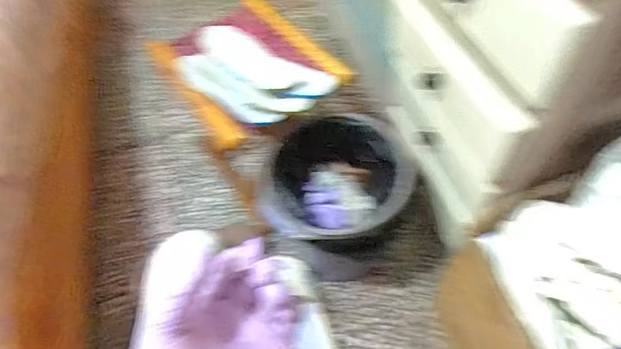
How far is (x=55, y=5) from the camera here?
0.985 meters

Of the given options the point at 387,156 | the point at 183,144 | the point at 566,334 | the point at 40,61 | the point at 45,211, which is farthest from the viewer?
the point at 183,144

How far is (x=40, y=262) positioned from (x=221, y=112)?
0.391 metres

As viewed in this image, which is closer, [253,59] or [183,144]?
[253,59]

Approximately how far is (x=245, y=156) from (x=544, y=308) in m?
0.686

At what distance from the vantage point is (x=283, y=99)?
645mm

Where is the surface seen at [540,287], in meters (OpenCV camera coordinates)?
(0.248, 0.122, 0.431)

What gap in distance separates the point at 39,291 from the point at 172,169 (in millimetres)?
440

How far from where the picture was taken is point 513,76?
1.508 feet

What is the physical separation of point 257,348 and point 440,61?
0.465m

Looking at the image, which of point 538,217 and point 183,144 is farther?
point 183,144

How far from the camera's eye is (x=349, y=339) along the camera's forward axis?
716mm

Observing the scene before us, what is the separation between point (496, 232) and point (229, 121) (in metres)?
0.413

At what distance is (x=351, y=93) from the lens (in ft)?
3.624

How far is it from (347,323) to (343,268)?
10.6 cm

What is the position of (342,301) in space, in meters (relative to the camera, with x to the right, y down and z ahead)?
(0.060, 0.241, 0.757)

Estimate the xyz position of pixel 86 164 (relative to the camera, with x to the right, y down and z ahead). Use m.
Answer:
(-0.516, -0.023, 0.923)

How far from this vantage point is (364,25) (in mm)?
1114

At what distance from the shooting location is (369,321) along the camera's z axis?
2.407 feet

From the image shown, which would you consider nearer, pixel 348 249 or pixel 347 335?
pixel 347 335

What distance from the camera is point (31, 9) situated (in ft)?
2.941

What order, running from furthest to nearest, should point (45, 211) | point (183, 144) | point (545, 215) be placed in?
point (183, 144), point (45, 211), point (545, 215)

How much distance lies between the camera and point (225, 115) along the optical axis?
63.0 centimetres
